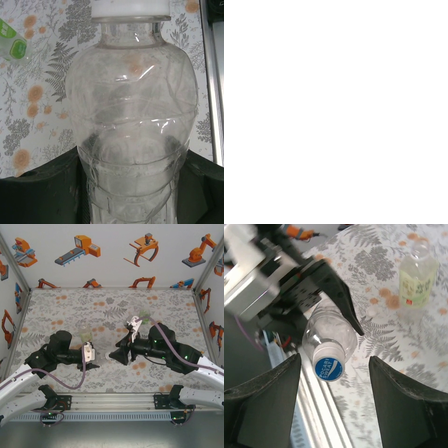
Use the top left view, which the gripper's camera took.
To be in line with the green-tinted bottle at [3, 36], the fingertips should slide 0.269 m left.
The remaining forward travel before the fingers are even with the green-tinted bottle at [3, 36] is 0.288 m.
